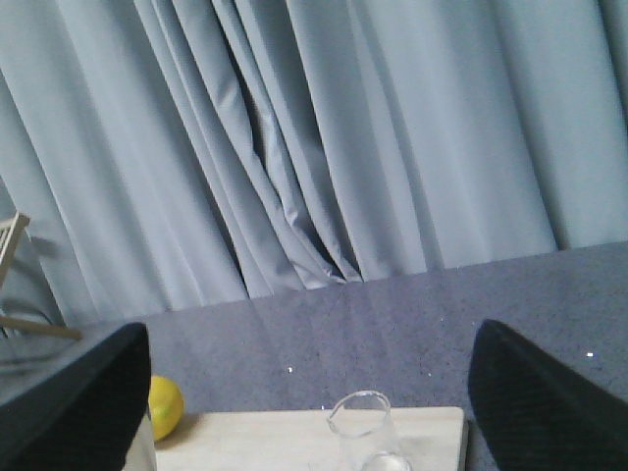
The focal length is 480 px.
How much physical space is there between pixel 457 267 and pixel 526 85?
0.271 metres

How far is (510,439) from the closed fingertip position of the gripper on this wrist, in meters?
0.044

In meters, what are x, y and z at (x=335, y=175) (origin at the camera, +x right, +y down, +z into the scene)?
(0.027, -0.077, 0.739)

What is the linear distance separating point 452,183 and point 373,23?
10.11 inches

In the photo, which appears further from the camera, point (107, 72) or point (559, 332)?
point (107, 72)

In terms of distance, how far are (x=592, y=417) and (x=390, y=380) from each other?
47.0 centimetres

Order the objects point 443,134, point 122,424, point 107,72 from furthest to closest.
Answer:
point 107,72, point 443,134, point 122,424

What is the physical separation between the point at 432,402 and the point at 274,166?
42.8cm

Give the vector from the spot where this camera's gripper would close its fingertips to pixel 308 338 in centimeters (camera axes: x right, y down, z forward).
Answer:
(-1.4, 12.6, 55.7)

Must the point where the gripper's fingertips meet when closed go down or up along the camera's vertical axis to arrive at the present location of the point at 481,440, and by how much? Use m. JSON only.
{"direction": "down", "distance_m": 0.148}

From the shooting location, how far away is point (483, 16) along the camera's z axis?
0.611m

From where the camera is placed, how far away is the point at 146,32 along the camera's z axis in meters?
0.755

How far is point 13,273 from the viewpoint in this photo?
1.045 m

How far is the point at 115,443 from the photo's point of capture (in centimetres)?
9.6

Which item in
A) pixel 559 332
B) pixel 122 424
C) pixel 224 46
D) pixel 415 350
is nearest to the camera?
pixel 122 424

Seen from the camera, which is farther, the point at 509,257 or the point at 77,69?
the point at 77,69

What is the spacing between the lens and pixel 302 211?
77.3 cm

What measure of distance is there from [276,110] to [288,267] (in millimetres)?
278

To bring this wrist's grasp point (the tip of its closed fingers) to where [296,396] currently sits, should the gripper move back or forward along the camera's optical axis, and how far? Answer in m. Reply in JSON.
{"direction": "forward", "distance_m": 0.432}

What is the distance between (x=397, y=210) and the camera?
0.762 meters

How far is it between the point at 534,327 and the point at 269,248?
450mm

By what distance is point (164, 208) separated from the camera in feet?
2.872

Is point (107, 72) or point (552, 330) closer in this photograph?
point (552, 330)

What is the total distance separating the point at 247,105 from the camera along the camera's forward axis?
76.2 centimetres

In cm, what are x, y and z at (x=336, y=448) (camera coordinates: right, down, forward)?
(1.6, 19.7, 42.7)

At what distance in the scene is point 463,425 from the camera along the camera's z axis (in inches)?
15.92

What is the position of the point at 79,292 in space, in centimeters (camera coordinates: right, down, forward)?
(-51.0, 14.5, 103.9)
